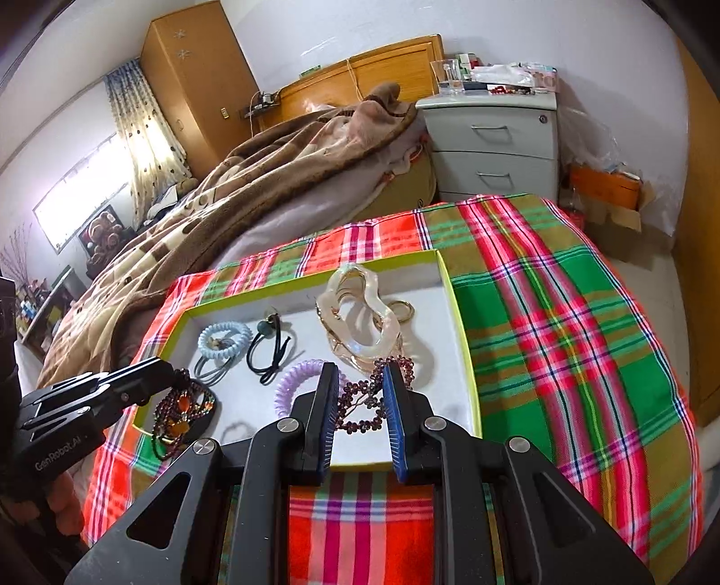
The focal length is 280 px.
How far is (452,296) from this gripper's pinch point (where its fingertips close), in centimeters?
8.2

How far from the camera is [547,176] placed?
1.805ft

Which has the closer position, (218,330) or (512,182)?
(218,330)

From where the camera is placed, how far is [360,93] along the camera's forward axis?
1.059 meters

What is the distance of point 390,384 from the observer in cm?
10.2

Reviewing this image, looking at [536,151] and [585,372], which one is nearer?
[585,372]

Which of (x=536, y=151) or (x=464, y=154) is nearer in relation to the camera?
(x=536, y=151)

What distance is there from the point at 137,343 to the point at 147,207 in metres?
2.156

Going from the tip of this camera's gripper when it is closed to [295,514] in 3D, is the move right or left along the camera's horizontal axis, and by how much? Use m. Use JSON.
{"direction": "left", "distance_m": 0.038}

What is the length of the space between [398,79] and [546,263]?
115.1cm

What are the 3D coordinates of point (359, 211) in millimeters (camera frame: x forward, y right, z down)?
(655, 4, -223)

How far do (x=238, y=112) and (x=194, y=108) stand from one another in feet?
1.105

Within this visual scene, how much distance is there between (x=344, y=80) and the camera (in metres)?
1.058

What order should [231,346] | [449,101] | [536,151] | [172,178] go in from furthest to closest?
[172,178]
[449,101]
[536,151]
[231,346]

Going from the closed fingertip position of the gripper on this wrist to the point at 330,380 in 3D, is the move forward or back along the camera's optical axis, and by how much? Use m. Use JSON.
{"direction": "back", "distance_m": 0.027}

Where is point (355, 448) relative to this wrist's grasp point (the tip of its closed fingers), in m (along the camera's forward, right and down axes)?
(0.020, -0.003, 0.051)

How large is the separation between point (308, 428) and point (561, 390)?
147 millimetres

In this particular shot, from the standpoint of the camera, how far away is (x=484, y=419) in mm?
138

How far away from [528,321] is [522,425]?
0.076 m

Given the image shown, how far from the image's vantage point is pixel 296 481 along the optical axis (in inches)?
2.55

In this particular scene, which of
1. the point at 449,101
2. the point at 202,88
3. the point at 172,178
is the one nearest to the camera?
the point at 449,101

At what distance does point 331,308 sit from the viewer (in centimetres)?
18.5

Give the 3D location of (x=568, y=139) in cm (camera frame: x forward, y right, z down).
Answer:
(58.2, 68.2, -52.7)

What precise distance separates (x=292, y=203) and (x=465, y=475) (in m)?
0.574

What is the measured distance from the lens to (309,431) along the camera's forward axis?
0.250ft

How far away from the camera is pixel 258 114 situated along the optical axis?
4.997 ft

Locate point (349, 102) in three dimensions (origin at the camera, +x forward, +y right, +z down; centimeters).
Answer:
(113.6, -4.2, -100.9)
